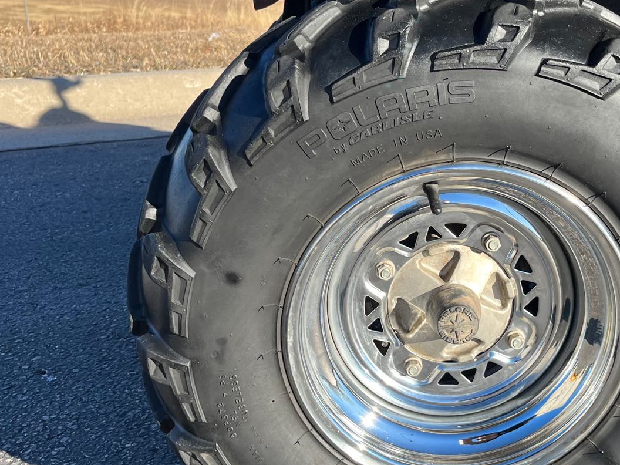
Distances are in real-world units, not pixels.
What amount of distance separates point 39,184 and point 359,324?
13.7ft

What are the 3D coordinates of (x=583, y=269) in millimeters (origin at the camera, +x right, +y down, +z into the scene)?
(661, 89, 1986)

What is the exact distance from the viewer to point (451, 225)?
211cm

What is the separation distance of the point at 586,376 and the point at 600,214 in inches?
16.8

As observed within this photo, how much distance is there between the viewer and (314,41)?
182 centimetres

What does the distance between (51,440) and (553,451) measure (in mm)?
1623

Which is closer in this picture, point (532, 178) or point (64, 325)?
point (532, 178)

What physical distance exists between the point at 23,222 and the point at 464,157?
375 centimetres

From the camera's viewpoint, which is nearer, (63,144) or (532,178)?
(532,178)

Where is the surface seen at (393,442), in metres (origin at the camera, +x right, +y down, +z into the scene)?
(0.20, 0.50, 2.02)

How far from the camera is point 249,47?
2074 millimetres

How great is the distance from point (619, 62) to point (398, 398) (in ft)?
3.16

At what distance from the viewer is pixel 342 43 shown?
1796mm

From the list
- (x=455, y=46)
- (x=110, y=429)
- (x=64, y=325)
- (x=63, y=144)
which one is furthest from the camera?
(x=63, y=144)

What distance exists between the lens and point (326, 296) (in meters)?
2.05

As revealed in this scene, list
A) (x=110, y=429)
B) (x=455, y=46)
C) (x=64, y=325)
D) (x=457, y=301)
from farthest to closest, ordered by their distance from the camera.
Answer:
(x=64, y=325) → (x=110, y=429) → (x=457, y=301) → (x=455, y=46)

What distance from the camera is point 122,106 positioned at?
8.12 metres

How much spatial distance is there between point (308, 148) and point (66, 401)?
65.9 inches

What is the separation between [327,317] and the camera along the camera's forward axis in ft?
6.77

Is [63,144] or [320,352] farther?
[63,144]

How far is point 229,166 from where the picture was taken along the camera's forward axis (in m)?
1.78

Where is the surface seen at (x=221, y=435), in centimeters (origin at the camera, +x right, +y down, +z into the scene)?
(-19, 44, 188)

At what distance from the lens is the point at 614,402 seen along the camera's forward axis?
191 cm
